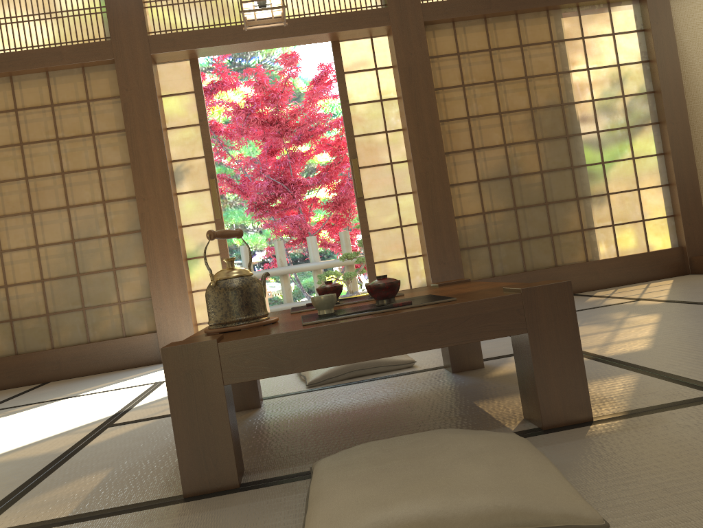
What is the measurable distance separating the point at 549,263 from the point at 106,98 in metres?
3.57

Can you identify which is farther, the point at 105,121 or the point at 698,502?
the point at 105,121

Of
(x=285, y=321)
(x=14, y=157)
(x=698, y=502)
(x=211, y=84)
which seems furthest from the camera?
(x=211, y=84)

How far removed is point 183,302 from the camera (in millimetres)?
4409

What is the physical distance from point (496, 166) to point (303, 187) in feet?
11.1

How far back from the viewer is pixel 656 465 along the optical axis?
1.17 m

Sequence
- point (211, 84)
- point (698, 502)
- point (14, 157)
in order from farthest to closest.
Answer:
point (211, 84), point (14, 157), point (698, 502)

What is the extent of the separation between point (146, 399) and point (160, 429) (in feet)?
2.47

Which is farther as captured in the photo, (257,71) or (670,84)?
(257,71)

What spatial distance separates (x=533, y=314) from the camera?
1.49m

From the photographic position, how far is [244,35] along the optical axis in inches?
177

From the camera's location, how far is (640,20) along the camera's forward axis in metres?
4.87

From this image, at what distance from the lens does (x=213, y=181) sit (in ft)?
15.1

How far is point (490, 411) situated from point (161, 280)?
3.21 metres

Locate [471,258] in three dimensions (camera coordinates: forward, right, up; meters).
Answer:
(4.71, 0.93, 0.05)

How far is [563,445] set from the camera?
1.36 m

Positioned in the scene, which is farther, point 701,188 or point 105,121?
point 701,188

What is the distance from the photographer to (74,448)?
82.4 inches

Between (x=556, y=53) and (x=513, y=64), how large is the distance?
14.3 inches

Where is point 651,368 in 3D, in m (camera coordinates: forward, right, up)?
(1.94, 0.96, -0.33)

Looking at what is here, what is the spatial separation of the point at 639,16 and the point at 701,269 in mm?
2063

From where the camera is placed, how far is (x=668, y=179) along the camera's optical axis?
4.86 meters

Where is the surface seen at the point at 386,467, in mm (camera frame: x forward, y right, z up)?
(1147, 65, -383)
